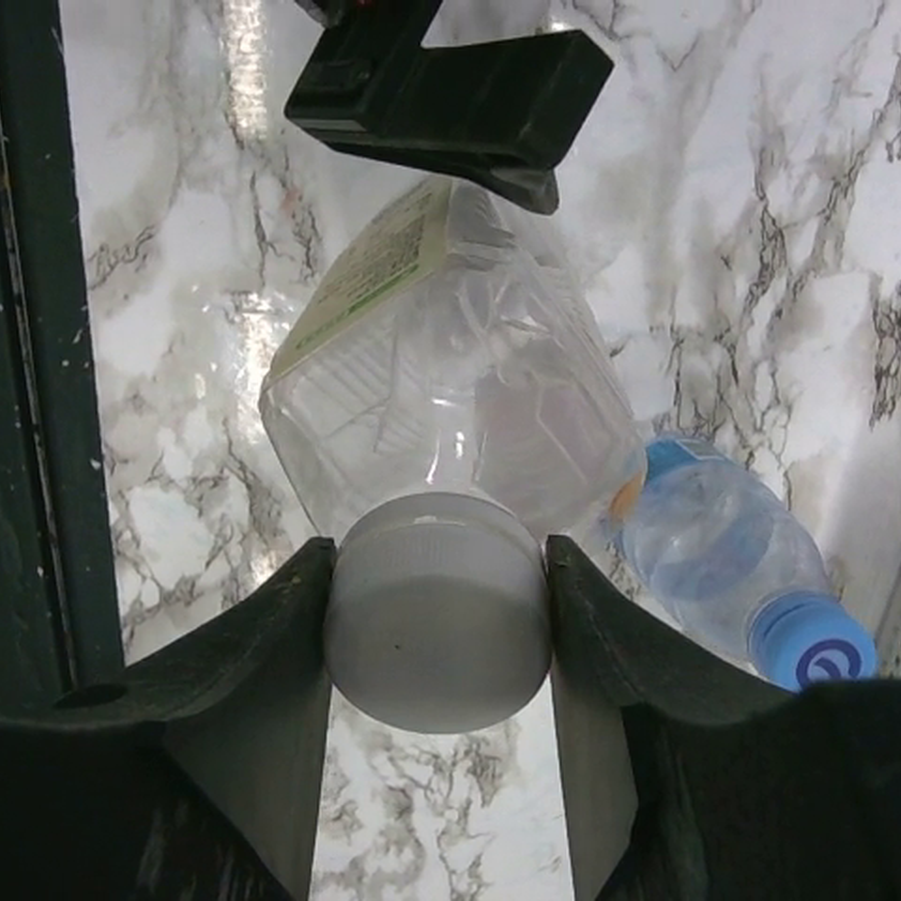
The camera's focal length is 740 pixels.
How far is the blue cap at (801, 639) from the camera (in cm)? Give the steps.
Physical size ≈ 3.1 cm
Edge pixels: (751, 649), (862, 628)
Apparent size = √((862 − 751)² + (649 − 628)²) = 113 px
Distance from the camera = focal length × physical size ÷ apparent size = 740 × 3.1 ÷ 113 = 20.3 cm
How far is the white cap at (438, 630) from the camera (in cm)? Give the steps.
Physical size ≈ 4.0 cm
Edge pixels: (438, 494), (438, 733)
Apparent size = 733 − 494 = 239 px
Distance from the camera = focal length × physical size ÷ apparent size = 740 × 4.0 ÷ 239 = 12.4 cm
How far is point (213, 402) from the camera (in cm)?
35.1
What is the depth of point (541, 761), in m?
0.43
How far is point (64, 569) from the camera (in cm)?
39.2
